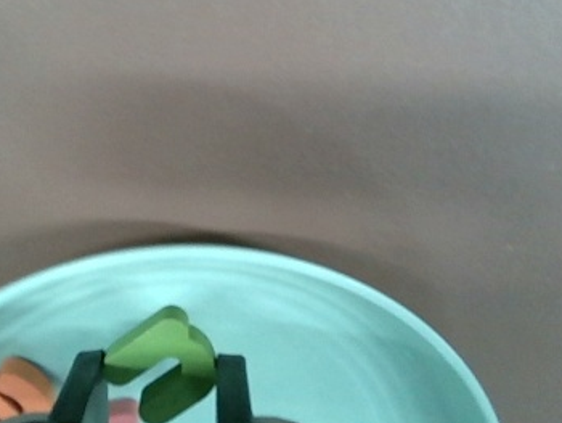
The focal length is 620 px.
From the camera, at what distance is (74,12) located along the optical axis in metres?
0.152

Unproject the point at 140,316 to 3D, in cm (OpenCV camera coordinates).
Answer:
(-4.0, 3.0, 17.7)

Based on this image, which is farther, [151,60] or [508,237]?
[508,237]

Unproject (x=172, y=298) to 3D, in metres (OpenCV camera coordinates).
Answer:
(-0.031, 0.024, 0.175)

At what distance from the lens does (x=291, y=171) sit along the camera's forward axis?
17.8 centimetres

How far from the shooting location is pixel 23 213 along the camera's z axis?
167mm

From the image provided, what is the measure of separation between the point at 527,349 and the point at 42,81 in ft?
0.566

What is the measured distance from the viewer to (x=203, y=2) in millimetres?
158

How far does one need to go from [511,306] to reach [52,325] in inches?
5.56

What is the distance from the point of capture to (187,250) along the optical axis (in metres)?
0.151

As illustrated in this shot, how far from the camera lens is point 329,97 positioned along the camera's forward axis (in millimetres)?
173

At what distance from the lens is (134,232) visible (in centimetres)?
17.5

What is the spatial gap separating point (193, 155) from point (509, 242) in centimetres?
10.1

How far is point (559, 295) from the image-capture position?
0.210 m

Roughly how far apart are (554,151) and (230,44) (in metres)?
0.102

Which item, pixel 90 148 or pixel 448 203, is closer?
pixel 90 148

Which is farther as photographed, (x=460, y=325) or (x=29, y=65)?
(x=460, y=325)
